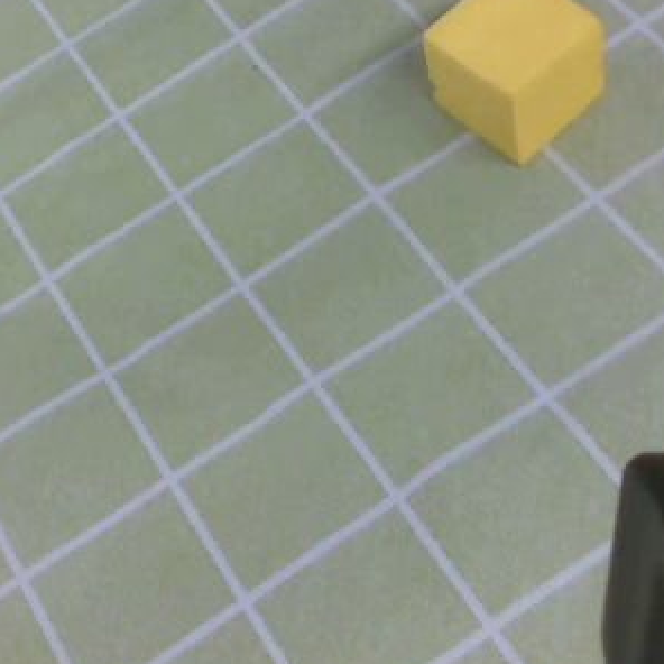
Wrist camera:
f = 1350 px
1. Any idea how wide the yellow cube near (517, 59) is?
5.0 centimeters
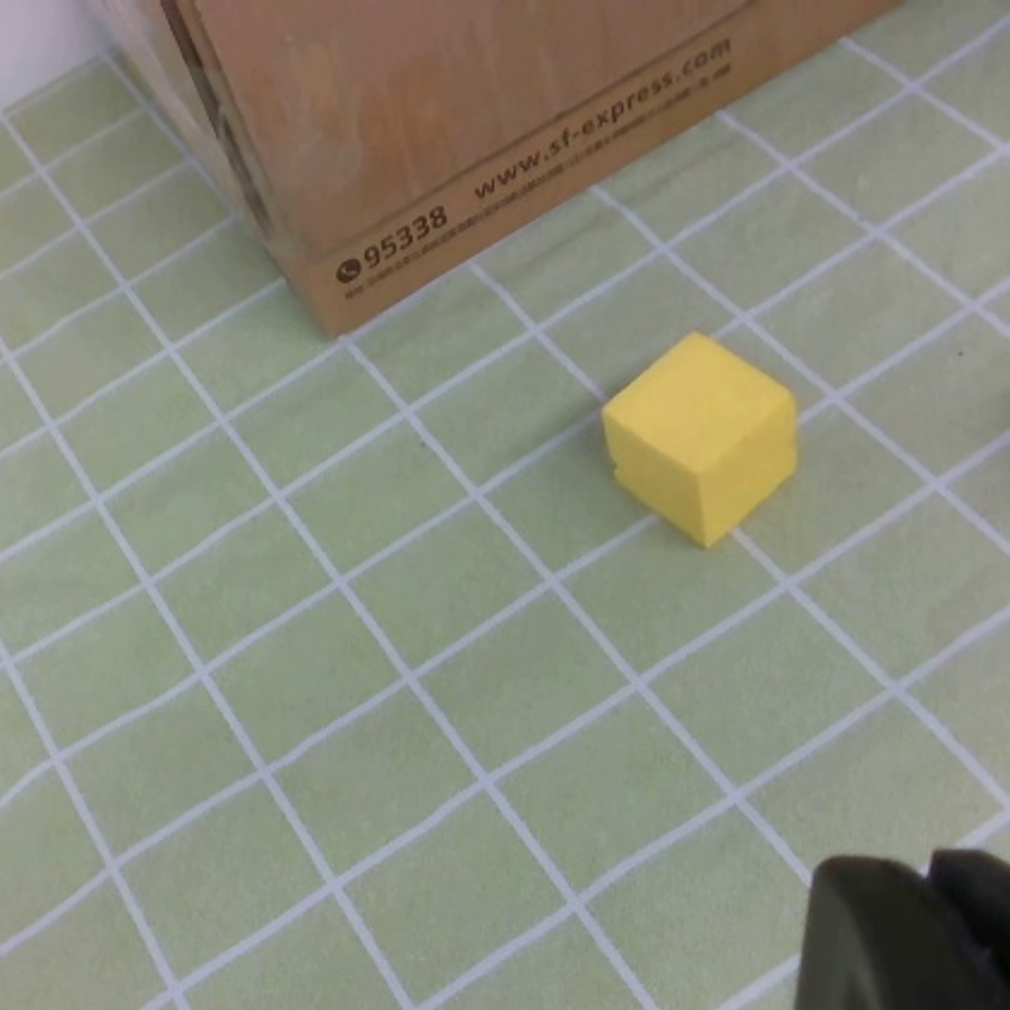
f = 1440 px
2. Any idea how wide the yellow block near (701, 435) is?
4.8 centimeters
